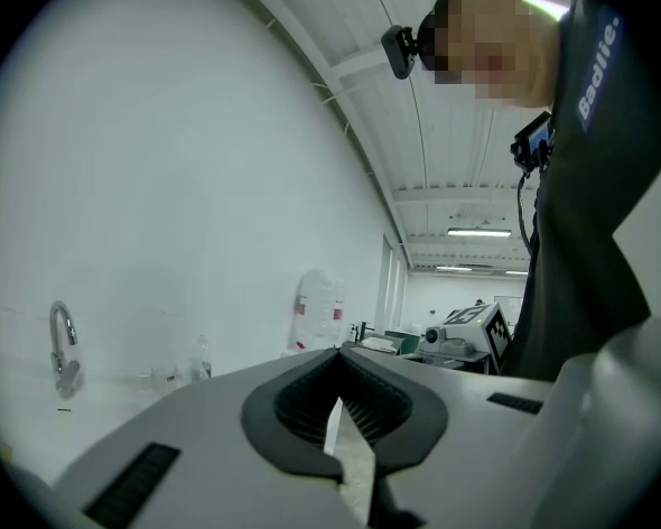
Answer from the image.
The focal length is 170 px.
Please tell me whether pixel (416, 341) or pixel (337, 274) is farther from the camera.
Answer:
pixel (416, 341)
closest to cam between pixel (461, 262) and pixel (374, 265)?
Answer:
pixel (374, 265)
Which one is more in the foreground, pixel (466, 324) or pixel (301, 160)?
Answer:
pixel (466, 324)
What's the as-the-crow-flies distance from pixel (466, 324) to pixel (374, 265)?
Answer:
6.8 ft
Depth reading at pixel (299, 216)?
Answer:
3.2 ft
